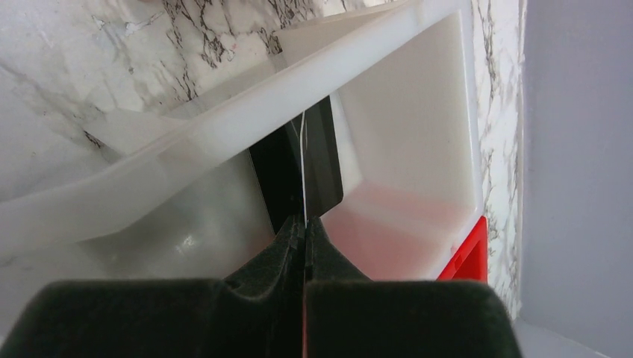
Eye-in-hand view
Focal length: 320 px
**Question:** What's the length of the vector from the surface at 190,206 to the surface at 279,154?
**Answer:** 5.0 centimetres.

**Question:** What's the length of the vector from the surface at 254,209 to the surface at 36,155?
**Answer:** 9.1 centimetres.

**Question:** What's the length of the vector from the surface at 377,221 to the surface at 322,200?
**Answer:** 3.5 centimetres.

**Question:** From the camera's point of view, is the surface at 377,221 more than 30 centimetres away? (yes/no)
**Answer:** No.

**Question:** Can you tell me which is farther away, the surface at 254,209 or the surface at 322,200?
**Answer:** The surface at 322,200.

**Question:** Find the distance between the surface at 190,206 and the camera.
**Answer:** 14.7 centimetres.

